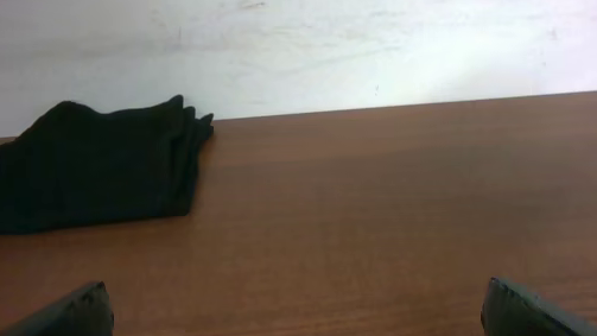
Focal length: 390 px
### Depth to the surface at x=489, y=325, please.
3.7in.

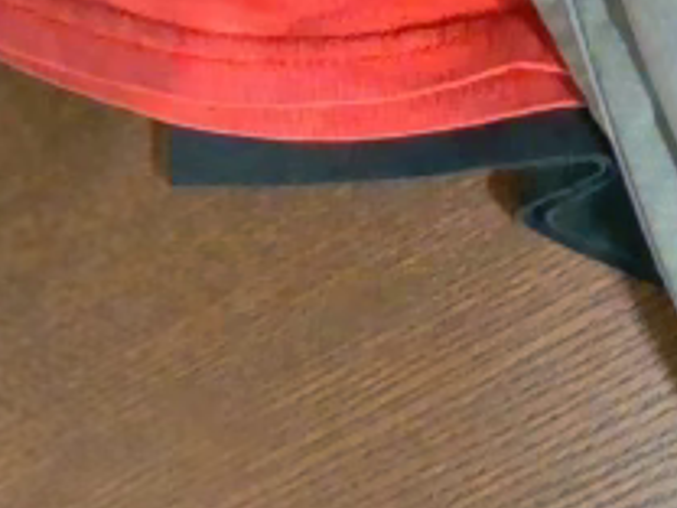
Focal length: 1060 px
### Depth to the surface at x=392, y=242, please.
8.9in.

